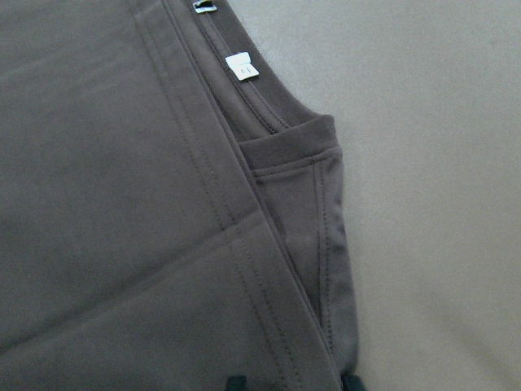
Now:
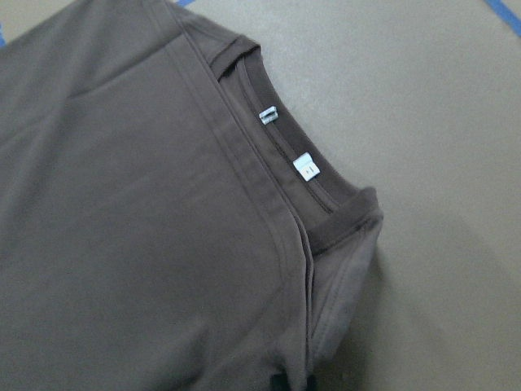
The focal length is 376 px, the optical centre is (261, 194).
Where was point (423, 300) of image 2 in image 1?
[402, 310]
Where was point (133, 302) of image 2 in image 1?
out of view
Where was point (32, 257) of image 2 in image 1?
out of view
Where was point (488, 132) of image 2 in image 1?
[485, 90]
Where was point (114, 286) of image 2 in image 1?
out of view
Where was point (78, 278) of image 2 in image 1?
out of view
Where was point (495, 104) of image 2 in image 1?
[493, 58]
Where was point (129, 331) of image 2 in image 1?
out of view
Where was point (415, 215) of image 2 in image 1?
[392, 191]
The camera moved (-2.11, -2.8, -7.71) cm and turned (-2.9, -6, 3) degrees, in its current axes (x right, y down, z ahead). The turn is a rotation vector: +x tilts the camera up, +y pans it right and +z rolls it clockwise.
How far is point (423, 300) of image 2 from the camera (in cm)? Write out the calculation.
In image 1: (402, 310)
Lens distortion: small
With the camera's turn undone = (402, 310) rotated by (2.9, 6, -3) degrees = (452, 286)
Shift in x = 452 - 423 = 29 px
Pixels from centre = 452 - 261 = 191 px
Depth = (focal length × move right - pixels from centre × move ahead) / shift = (376 × (-2.11) - 191 × (-7.71)) / 29 = (-793.36 - (-1472.61)) / 29 = 679.25 / 29 = 23.4 cm
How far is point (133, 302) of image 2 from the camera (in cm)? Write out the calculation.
In image 1: out of view, so can't triangulate
Depth by eye ≈ 26.1 cm
